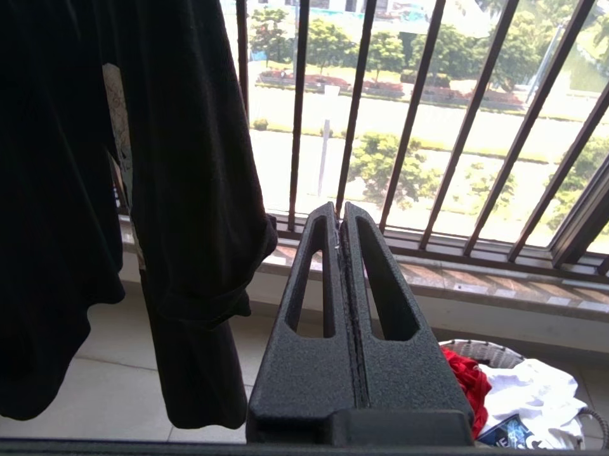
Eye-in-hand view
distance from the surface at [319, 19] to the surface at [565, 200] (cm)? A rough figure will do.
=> Approximately 79 centimeters.
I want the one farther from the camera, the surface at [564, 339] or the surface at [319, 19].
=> The surface at [564, 339].
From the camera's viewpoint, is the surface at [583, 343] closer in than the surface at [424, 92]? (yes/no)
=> No.
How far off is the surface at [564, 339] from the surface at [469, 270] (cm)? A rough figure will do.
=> Approximately 38 centimeters.
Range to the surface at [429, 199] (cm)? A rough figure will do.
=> Approximately 112 centimeters.
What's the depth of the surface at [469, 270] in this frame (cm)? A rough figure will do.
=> Approximately 119 centimeters.
